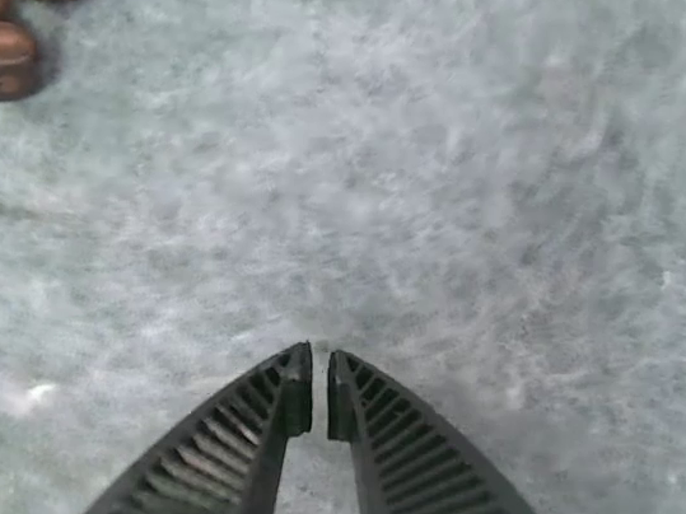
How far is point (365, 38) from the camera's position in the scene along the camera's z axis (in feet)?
0.480

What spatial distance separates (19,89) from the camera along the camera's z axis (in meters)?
0.146

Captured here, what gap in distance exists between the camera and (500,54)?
0.144 meters

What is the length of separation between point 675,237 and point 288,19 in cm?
11.0

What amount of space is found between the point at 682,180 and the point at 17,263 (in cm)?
16.4

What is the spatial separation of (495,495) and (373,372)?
3.7 centimetres

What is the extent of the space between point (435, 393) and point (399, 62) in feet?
0.270

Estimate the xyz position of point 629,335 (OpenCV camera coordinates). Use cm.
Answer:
(6.8, 1.9, 13.6)

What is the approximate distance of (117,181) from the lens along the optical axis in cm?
14.4

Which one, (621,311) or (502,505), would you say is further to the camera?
(621,311)

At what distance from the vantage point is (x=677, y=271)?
137mm

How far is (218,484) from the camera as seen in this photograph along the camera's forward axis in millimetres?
87

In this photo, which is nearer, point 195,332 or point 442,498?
point 442,498

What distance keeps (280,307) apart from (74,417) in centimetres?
5.6

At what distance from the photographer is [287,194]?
0.467 ft

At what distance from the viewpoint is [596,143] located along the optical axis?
0.141m

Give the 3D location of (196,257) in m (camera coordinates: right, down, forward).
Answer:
(-0.036, 0.000, 0.141)

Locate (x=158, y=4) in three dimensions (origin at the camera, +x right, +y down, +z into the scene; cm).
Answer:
(-4.7, -6.4, 14.9)

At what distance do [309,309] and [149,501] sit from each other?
0.064 meters

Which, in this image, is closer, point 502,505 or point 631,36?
point 502,505

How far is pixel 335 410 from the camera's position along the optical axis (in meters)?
0.114
